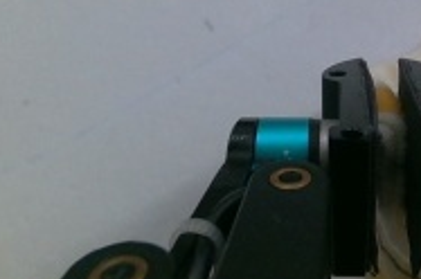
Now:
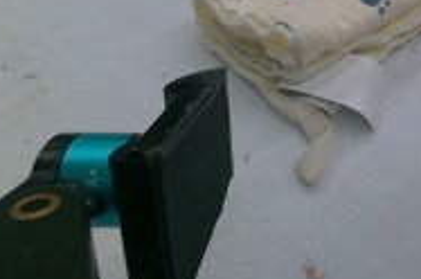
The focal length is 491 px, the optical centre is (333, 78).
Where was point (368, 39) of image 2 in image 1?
out of view
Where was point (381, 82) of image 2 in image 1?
out of view
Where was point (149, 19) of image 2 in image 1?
[170, 96]
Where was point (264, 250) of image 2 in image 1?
out of view
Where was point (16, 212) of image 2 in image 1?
on the gripper
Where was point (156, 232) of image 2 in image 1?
on the gripper
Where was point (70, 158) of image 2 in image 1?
on the gripper
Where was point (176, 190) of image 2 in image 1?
on the gripper
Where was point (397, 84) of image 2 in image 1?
out of view
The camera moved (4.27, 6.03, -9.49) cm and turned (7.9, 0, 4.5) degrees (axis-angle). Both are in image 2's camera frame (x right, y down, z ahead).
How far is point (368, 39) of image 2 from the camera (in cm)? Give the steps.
Match in image 1: out of view, so can't triangulate
Estimated depth ≈ 21.9 cm
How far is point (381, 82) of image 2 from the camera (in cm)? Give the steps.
Match in image 1: out of view, so can't triangulate
Estimated depth ≈ 21.9 cm
